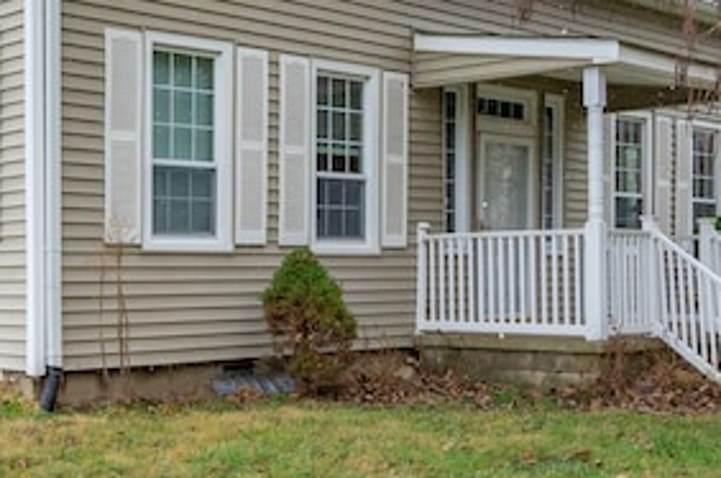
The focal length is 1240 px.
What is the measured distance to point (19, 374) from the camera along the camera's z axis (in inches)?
359

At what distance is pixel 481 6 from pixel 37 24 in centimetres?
537

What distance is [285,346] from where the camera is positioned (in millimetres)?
10164

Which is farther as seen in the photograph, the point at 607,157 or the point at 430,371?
the point at 607,157

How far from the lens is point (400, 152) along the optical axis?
1154 cm

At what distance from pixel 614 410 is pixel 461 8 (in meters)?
4.67

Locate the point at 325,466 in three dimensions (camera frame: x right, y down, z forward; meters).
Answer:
(-0.19, 1.22, 6.81)

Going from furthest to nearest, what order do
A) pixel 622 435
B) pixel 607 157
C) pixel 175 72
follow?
pixel 607 157 → pixel 175 72 → pixel 622 435

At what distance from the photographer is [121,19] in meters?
9.37

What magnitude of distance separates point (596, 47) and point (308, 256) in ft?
9.43

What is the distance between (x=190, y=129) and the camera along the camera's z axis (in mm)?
10013

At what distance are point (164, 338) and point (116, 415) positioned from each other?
102 centimetres

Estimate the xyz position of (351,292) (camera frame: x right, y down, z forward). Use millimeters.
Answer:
(-88, 470, 11130)

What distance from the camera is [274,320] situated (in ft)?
32.7

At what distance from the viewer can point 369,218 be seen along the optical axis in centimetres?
1134

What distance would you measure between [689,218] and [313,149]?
6.58 metres

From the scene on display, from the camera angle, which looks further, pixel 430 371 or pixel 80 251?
pixel 430 371

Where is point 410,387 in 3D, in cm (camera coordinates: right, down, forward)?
(40, 123, 1060)

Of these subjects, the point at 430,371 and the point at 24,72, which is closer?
the point at 24,72

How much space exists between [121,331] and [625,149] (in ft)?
24.2

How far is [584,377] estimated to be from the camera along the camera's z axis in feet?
34.0

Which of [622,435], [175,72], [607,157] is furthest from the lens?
[607,157]

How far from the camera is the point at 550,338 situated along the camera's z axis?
10.6 meters
